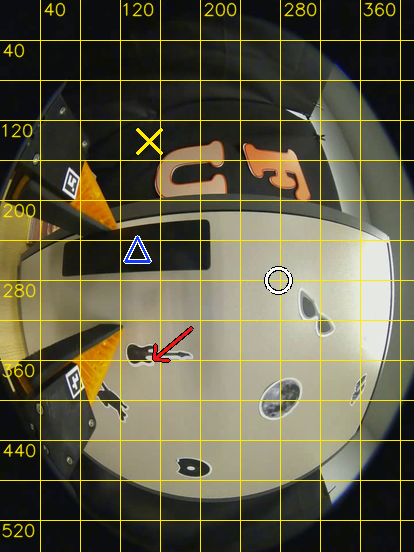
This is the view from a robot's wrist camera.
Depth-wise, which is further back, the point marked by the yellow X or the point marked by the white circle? The point marked by the yellow X.
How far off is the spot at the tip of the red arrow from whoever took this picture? 13.3 cm.
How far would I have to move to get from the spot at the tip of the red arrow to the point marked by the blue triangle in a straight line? 8.7 cm.
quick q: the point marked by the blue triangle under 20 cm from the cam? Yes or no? Yes.
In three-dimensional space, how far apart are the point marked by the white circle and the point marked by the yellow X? 78.6 cm.
